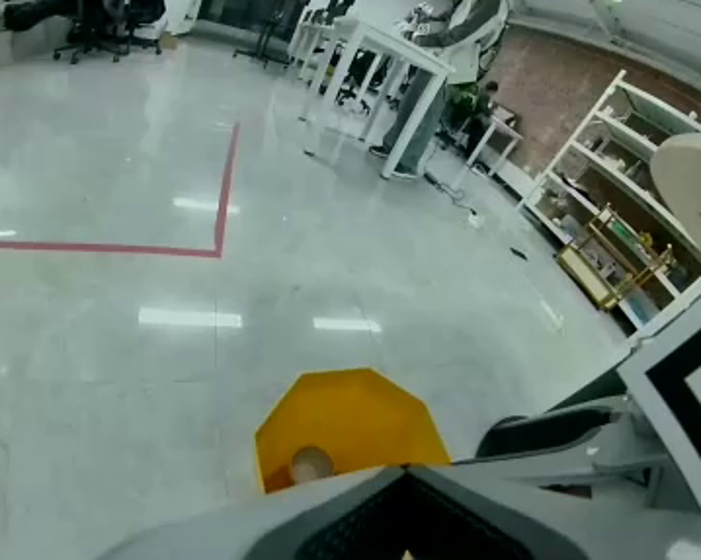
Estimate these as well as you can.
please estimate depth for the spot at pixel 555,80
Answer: 331.2 centimetres or so.
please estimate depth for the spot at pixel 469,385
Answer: 78.9 centimetres or so.
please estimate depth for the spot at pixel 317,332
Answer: 74.1 centimetres or so.
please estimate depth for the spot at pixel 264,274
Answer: 83.1 centimetres or so.
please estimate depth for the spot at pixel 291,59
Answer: 505.9 centimetres or so.
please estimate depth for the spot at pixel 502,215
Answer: 260.8 centimetres or so.
